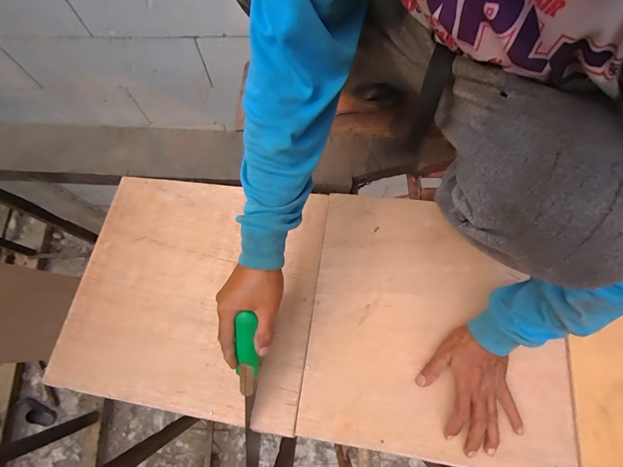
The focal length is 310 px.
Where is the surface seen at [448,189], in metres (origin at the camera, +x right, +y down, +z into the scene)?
(0.239, -0.075, 0.530)

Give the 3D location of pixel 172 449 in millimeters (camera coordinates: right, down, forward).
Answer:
(-992, 1552, 2191)

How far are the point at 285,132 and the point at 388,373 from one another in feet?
1.24

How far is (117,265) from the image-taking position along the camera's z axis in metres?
0.59

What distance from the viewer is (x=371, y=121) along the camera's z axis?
0.71 m

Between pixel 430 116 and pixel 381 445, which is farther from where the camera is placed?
pixel 381 445

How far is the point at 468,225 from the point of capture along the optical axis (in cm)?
33.1

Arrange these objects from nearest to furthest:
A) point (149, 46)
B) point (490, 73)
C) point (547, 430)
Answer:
point (490, 73)
point (547, 430)
point (149, 46)

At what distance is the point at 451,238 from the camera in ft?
1.77

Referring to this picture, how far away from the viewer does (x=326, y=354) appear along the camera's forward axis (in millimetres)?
490

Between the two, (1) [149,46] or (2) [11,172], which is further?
(1) [149,46]

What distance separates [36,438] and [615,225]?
99.31 inches

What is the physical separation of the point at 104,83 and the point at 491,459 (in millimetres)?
1482

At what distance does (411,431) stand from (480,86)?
46.2 centimetres

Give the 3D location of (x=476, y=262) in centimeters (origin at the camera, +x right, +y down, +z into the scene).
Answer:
(28.0, 5.0, 51.4)

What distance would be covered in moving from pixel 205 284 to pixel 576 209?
0.52 metres

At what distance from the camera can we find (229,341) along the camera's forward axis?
377 mm

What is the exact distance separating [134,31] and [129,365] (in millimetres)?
983

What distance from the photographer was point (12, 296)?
146.9 cm

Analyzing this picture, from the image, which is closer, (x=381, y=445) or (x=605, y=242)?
(x=605, y=242)

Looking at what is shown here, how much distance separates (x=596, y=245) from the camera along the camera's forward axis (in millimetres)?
208

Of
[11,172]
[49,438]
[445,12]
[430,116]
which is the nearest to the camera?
[445,12]

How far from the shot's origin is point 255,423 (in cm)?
46.7
